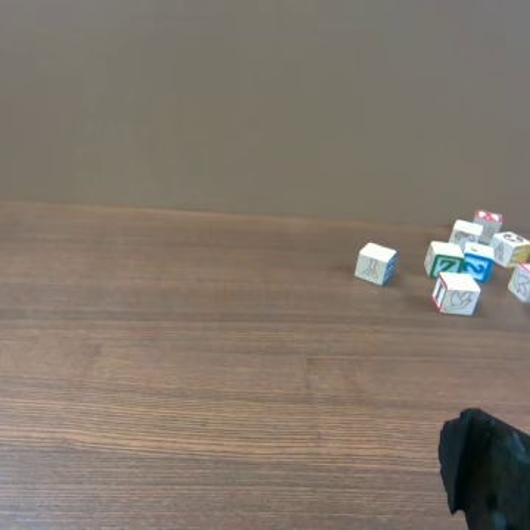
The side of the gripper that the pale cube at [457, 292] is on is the right.
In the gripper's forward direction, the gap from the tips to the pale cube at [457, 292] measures 31.7 centimeters.
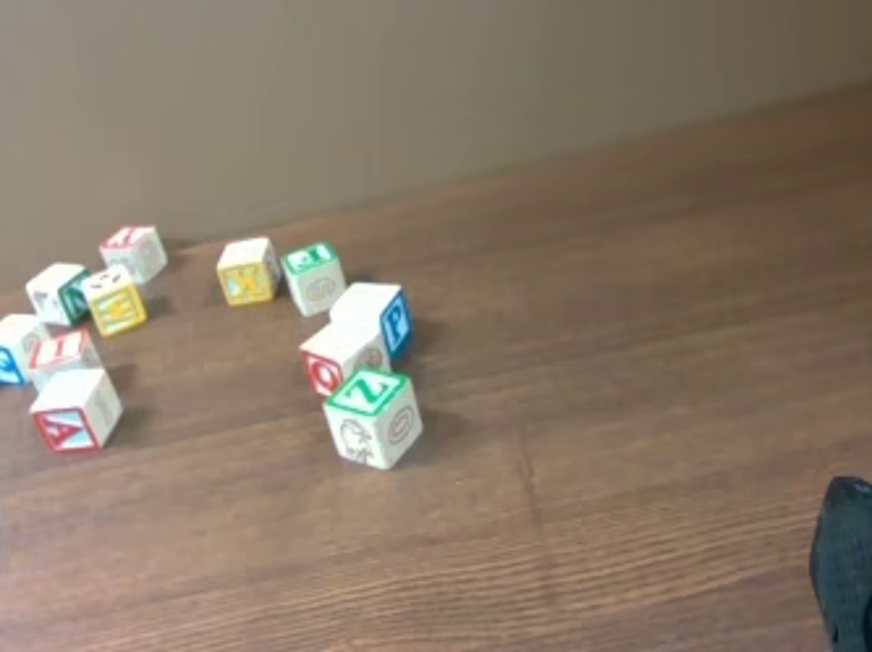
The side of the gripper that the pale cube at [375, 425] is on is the left.
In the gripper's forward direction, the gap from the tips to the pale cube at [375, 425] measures 22.5 centimeters.
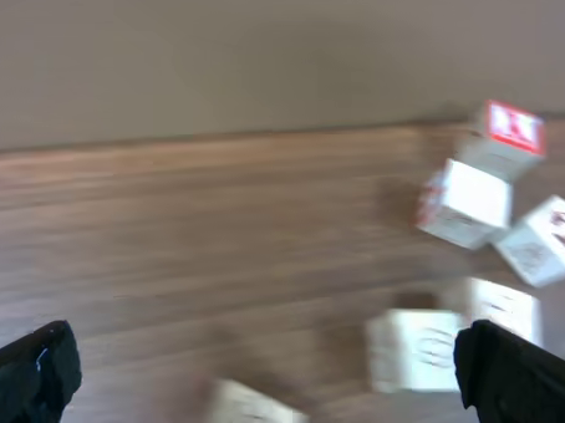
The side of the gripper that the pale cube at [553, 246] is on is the right.
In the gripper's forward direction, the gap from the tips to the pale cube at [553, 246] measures 10.2 centimeters.
